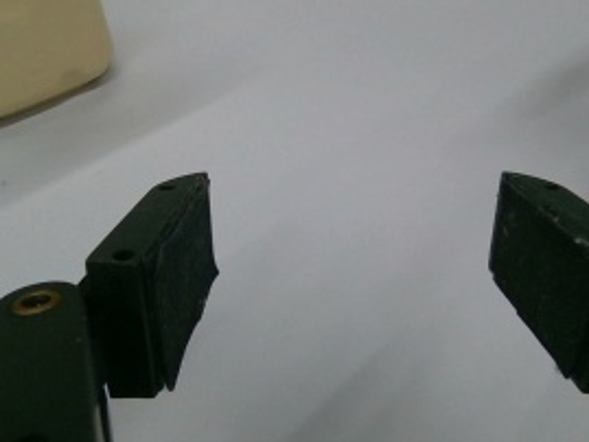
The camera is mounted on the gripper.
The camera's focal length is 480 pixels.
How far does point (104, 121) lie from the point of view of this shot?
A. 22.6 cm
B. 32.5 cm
A
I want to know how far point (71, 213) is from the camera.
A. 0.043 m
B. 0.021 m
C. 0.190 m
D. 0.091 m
C
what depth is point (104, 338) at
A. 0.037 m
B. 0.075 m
B
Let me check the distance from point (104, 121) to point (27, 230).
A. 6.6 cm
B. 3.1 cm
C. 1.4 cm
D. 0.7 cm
A
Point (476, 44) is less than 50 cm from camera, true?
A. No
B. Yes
B
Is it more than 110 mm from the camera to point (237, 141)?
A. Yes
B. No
A
